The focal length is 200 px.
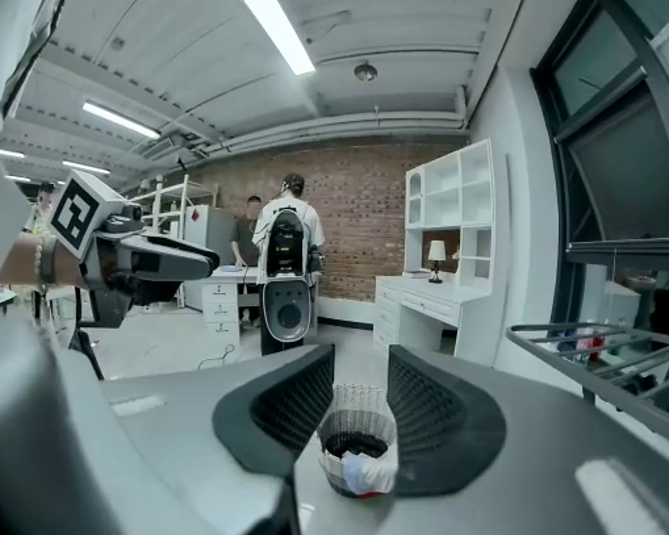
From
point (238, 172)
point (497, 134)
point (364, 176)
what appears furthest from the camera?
point (238, 172)

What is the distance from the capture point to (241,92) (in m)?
1.784

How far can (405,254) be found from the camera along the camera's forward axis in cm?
199.6

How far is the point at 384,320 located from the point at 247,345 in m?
1.369

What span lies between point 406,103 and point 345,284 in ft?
7.864

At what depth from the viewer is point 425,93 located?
161.9cm

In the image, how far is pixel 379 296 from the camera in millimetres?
1865

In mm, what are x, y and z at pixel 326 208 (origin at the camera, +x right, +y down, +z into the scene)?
(-109, -749, 2462)

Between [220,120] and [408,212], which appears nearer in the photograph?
[408,212]

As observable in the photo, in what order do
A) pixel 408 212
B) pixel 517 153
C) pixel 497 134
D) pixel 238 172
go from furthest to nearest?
pixel 238 172, pixel 408 212, pixel 497 134, pixel 517 153

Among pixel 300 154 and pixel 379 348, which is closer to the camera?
pixel 379 348

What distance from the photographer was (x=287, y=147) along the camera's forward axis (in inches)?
101.36

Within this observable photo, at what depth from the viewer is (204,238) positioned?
8.088ft

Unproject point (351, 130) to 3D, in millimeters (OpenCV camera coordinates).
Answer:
(174, -1650, 2081)

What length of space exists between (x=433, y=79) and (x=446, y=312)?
2.261m

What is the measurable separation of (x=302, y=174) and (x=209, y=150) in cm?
163.6

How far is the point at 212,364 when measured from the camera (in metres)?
1.524

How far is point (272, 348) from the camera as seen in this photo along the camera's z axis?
1621 mm

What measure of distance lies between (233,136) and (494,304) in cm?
412.8

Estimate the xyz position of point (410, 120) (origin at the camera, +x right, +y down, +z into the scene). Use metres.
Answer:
(0.804, -1.607, 1.730)

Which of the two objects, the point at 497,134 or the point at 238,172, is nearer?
the point at 497,134

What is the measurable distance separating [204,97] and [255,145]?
0.963 meters

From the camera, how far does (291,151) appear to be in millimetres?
2558
